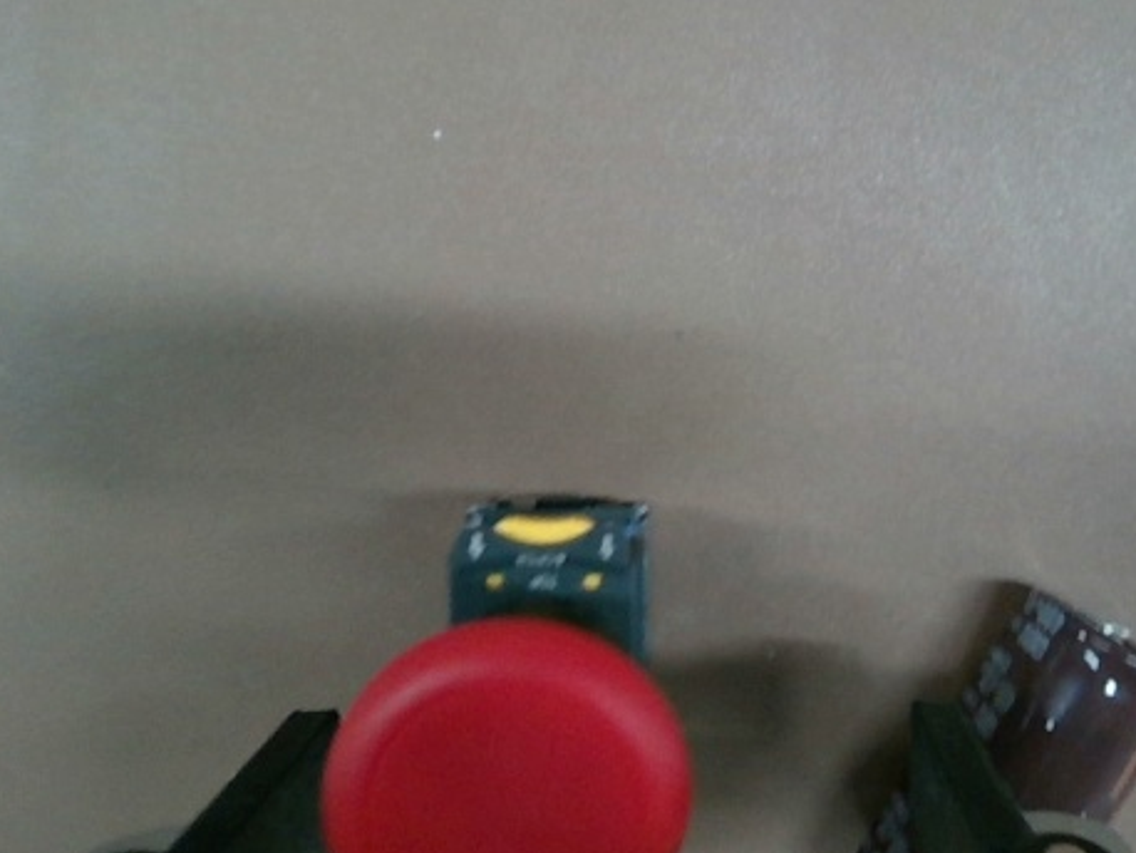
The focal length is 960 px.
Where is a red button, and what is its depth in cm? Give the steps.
Pixel: (507, 784)
Edge pixels: (323, 783), (693, 783)
Size in the image = 693 − 323 = 370 px
Actual size ≈ 3.8 cm
Distance from the camera = focal length × actual size / size in the image = 960 × 3.8 / 370 = 9.9 cm
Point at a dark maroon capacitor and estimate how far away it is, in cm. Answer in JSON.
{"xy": [1082, 690], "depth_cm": 15.7}
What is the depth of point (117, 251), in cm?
16.3
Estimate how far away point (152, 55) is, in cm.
16.1
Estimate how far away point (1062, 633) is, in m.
0.161
